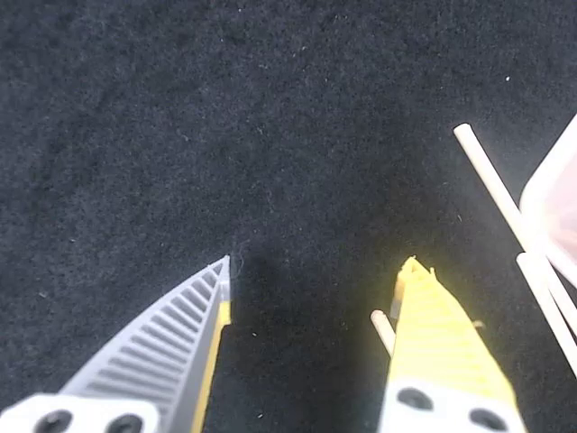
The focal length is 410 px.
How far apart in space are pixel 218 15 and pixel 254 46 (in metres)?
0.016

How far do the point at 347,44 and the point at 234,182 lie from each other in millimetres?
68

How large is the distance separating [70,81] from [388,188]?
11.8 centimetres

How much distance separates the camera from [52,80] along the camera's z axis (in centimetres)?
13.3

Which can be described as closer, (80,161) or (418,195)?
(80,161)

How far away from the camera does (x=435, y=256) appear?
0.164 metres

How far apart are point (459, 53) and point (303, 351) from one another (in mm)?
132

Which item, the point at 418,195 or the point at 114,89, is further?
the point at 418,195

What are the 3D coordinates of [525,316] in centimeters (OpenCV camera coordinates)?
(10.4, 4.4, 17.4)

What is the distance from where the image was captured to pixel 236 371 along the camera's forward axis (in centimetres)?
14.8

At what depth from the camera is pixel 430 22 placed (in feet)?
0.538

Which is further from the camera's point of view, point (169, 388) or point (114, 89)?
point (114, 89)

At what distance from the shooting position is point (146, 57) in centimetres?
14.0

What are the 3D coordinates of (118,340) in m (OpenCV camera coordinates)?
(-0.032, 0.026, 0.081)

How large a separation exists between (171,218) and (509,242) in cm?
13.7

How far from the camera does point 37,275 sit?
133 mm

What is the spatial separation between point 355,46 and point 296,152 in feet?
0.154

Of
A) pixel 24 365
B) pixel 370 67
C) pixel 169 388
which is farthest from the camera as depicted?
pixel 370 67

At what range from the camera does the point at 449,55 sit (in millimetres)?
165

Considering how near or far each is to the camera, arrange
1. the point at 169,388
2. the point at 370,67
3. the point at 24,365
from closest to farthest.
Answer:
the point at 169,388, the point at 24,365, the point at 370,67

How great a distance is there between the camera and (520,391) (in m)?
0.174

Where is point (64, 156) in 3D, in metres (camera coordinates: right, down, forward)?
(-0.069, -0.018, 0.134)

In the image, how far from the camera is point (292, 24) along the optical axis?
0.151 metres
